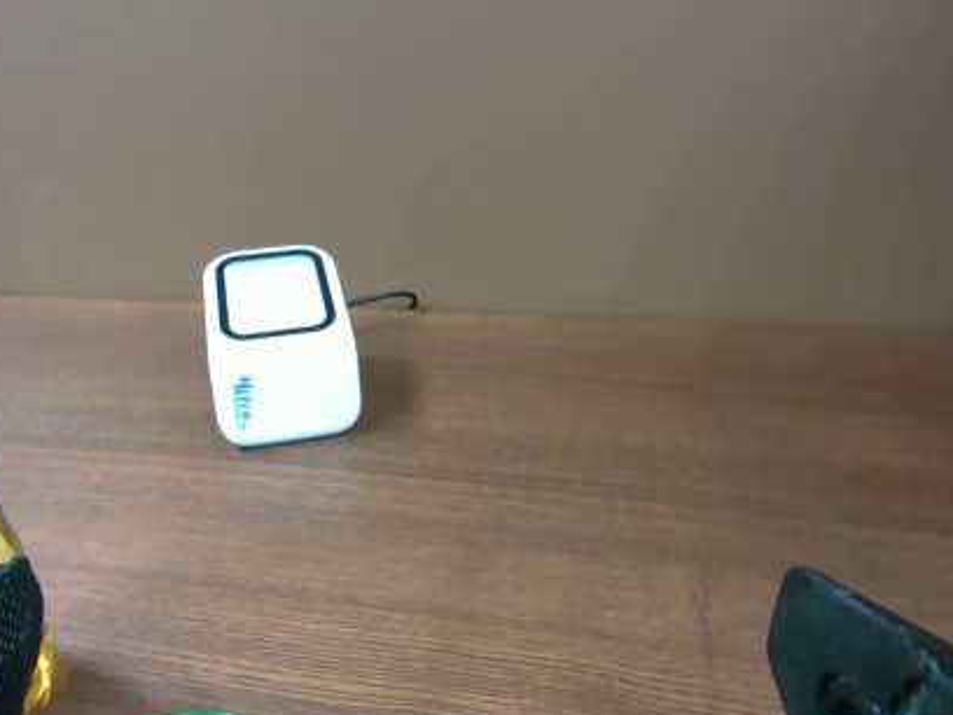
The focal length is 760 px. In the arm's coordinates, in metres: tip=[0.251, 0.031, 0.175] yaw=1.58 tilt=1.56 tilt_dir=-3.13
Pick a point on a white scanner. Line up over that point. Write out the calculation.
White scanner: pixel (281, 342)
Going straight down, the gripper lands: below the image
Gap right in the image: about -0.084 m
Gap up in the image: about 0.348 m
Image right, in the arm's axes = (cos(yaw), sin(yaw)) = (cos(1.58), sin(1.58)) = (-0.009, 1.000)
Image up, in the arm's axes = (-sin(yaw), cos(yaw)) = (-1.000, -0.009)
Move = gap right * image right + gap up * image up = -0.084 * (-0.009, 1.000) + 0.348 * (-1.000, -0.009) = (-0.347, -0.087) m
New position = tip + move = (0.251, 0.031) + (-0.347, -0.087) = (-0.096, -0.056) m
Length of the move = sqrt((-0.347)^2 + (-0.087)^2) = 0.358 m
Lined up before the move (within 0.02 m)? 0.358 >= 0.02, so no
